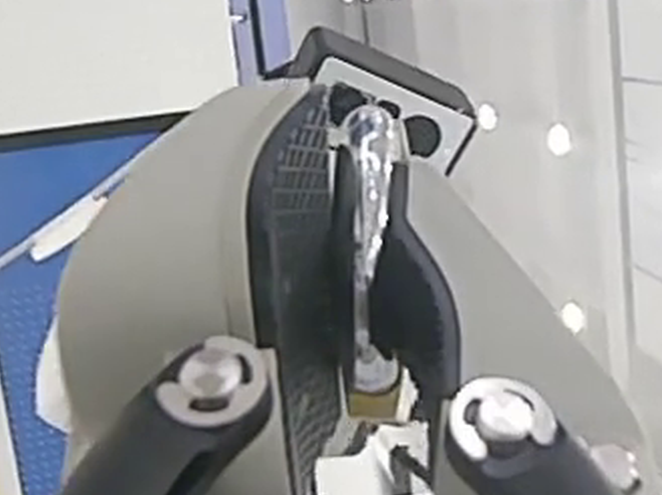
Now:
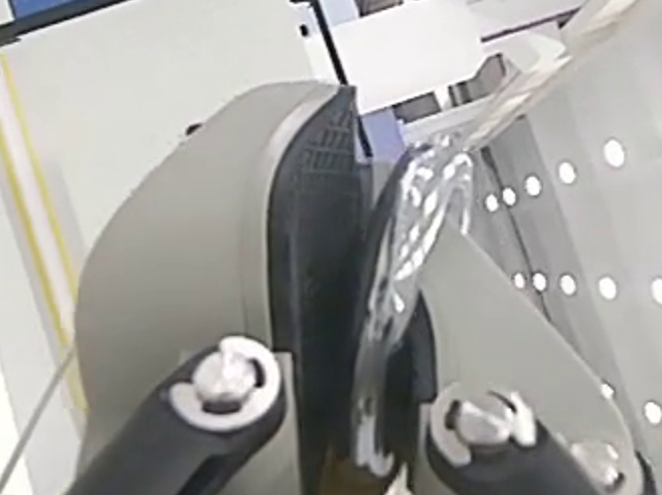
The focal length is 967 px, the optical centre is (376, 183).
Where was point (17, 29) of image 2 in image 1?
out of view
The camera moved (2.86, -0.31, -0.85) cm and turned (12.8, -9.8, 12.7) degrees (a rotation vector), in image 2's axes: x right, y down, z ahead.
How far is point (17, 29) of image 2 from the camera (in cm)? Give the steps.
In image 1: out of view, so can't triangulate
Depth by eye: about 311.9 cm
